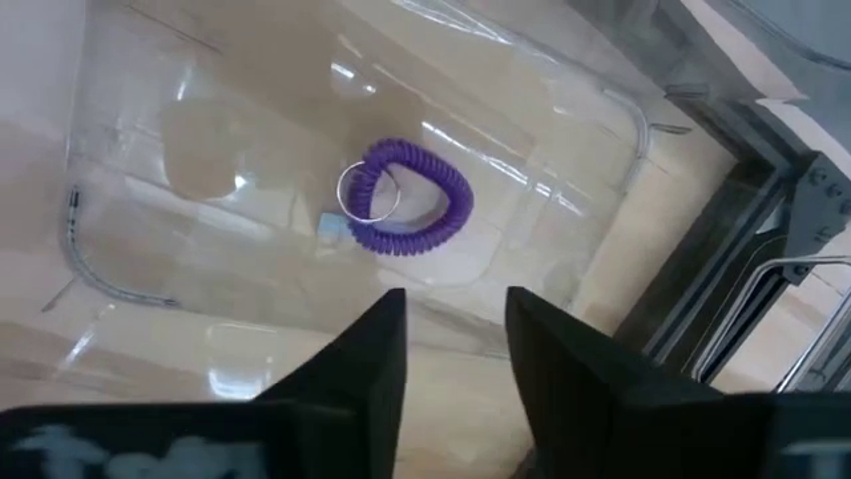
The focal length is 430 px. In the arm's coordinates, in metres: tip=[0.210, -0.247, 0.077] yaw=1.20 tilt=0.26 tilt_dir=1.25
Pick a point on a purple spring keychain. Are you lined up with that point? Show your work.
Purple spring keychain: at (408, 200)
Where the gripper would land: (396, 213)
Offset right in the image: about 0.005 m
Offset up in the image: about 0.005 m
Image right, in the arm's axes = (cos(yaw), sin(yaw)) = (cos(1.20), sin(1.20)) = (0.362, 0.932)
Image up, in the arm's axes = (-sin(yaw), cos(yaw)) = (-0.932, 0.362)
Move = offset right * image right + offset up * image up = 0.005 * (0.362, 0.932) + 0.005 * (-0.932, 0.362) = (-0.003, 0.006) m
Goal = tip + move = (0.210, -0.247) + (-0.003, 0.006) = (0.207, -0.241) m
Length of the move = sqrt((-0.003)^2 + 0.006^2) = 0.007 m
Lined up (within 0.02 m)? 0.007 < 0.02, so yes
